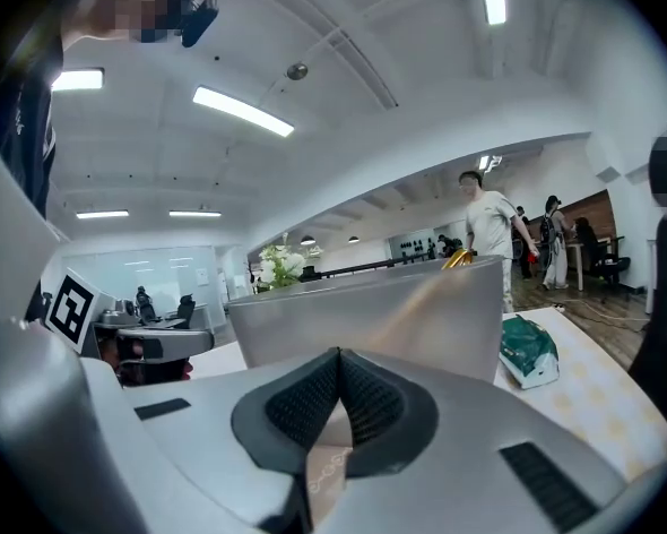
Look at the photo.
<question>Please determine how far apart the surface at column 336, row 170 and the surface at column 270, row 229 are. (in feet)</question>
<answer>8.3 feet</answer>
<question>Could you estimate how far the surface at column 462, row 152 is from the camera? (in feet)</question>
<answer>5.6 feet</answer>
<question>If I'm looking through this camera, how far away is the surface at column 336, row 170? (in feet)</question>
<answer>9.9 feet</answer>
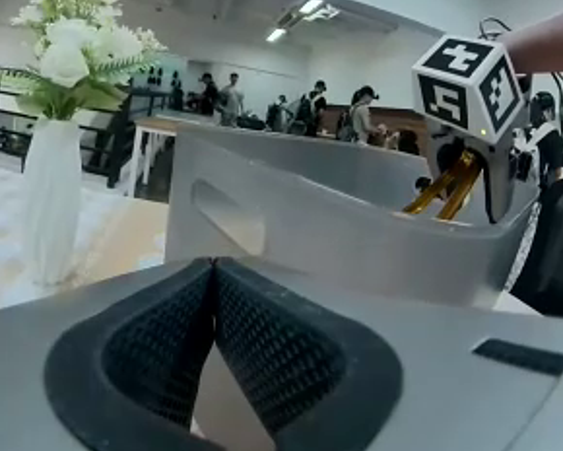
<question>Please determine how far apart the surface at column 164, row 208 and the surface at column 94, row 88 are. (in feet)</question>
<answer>1.5 feet</answer>
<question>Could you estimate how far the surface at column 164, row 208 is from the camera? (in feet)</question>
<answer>2.3 feet</answer>
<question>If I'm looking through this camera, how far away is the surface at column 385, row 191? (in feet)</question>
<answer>1.5 feet</answer>
